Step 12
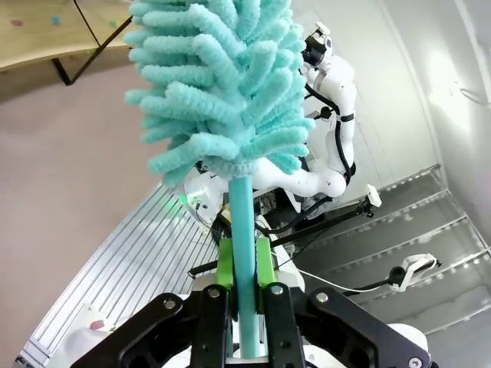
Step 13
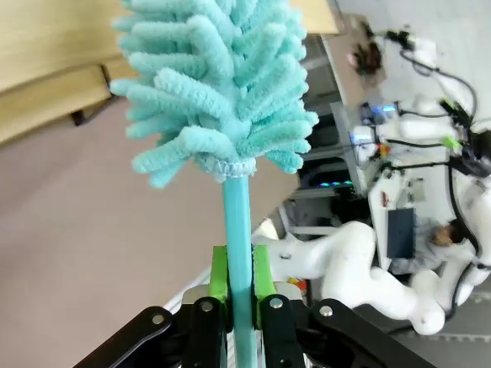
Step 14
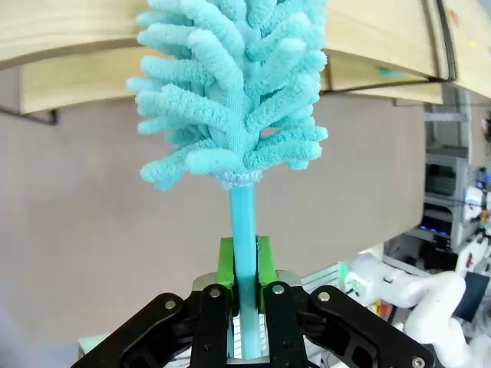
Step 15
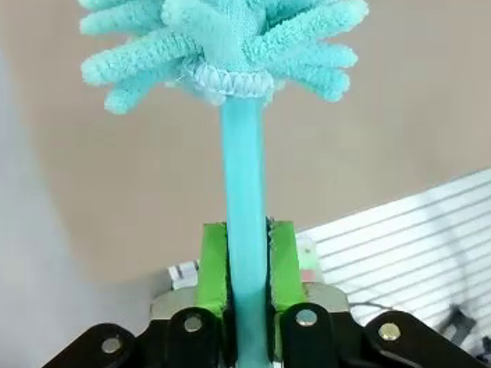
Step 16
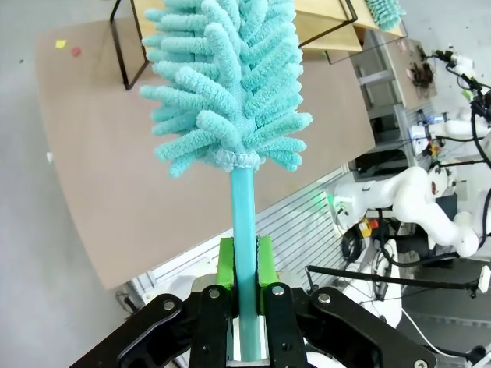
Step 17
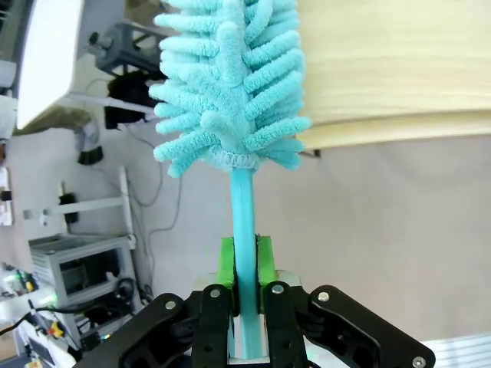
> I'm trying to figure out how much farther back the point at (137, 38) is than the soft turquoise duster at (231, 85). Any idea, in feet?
4.7 feet
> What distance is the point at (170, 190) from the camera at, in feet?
5.8 feet
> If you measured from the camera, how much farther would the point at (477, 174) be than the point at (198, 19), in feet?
1.0 feet
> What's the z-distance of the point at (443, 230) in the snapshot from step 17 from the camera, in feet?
1.4 feet
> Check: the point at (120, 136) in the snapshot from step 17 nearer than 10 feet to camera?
yes
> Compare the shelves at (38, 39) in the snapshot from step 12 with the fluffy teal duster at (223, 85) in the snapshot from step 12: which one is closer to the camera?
the fluffy teal duster
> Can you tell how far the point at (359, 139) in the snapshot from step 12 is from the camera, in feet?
12.0 feet
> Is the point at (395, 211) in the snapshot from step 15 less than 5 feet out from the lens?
yes
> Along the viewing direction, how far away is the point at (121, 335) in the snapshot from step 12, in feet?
0.3 feet
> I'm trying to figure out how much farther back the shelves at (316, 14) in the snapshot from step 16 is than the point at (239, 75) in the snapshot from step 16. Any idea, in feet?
1.2 feet
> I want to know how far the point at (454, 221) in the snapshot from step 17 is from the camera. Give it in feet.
1.3 feet
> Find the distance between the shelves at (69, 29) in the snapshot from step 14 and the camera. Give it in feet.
0.3 feet
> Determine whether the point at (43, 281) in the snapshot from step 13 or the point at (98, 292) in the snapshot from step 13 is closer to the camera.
the point at (43, 281) in the snapshot from step 13
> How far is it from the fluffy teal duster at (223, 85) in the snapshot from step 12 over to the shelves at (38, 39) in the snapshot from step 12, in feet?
1.9 feet
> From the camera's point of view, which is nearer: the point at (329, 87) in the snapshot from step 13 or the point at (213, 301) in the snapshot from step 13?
the point at (213, 301) in the snapshot from step 13
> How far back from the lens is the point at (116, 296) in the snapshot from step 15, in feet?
5.3 feet
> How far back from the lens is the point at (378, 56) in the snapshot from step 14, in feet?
0.6 feet
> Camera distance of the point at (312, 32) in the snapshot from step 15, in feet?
0.3 feet
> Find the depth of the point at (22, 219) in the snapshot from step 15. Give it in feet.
4.9 feet
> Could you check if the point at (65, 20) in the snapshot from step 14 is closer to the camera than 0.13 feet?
no
